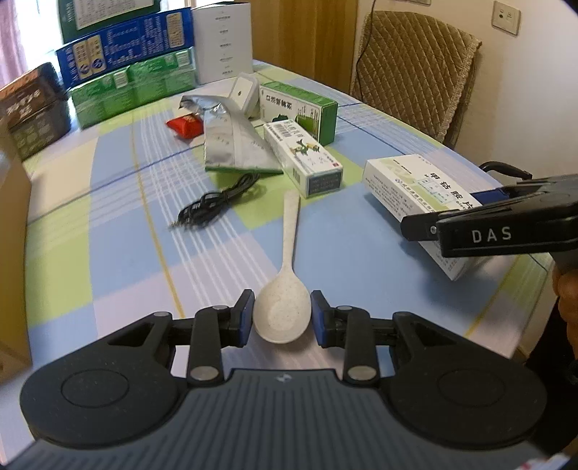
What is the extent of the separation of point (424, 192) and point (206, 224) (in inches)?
7.14

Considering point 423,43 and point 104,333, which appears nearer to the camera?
point 104,333

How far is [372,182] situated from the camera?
0.717ft

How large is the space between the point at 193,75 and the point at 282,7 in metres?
0.43

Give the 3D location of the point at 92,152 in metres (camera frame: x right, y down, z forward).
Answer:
(-0.301, -0.121, 0.334)

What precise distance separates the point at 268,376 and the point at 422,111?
2.821ft

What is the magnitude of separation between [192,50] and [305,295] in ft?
1.71

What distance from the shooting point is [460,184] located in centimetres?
26.6

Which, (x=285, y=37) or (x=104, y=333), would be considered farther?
(x=285, y=37)

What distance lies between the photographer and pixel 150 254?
0.666ft

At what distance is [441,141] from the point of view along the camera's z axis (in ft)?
2.19

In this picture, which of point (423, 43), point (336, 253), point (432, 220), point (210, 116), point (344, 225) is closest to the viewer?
point (432, 220)

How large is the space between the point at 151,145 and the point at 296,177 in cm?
22.2

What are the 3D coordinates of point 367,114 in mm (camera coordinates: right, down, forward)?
(135, -184, 392)

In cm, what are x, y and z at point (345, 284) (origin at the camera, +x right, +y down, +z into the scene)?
(4.4, 3.9, 18.3)

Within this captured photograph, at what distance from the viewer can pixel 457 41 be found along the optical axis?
18.90 inches

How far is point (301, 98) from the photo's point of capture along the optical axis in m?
0.29

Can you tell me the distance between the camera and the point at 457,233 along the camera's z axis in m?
0.11

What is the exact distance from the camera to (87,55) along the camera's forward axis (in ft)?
1.03

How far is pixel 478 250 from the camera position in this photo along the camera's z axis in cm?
10.0

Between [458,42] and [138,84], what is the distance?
31.37 inches

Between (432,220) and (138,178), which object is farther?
(138,178)

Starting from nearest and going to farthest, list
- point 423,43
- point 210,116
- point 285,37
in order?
point 210,116 → point 423,43 → point 285,37
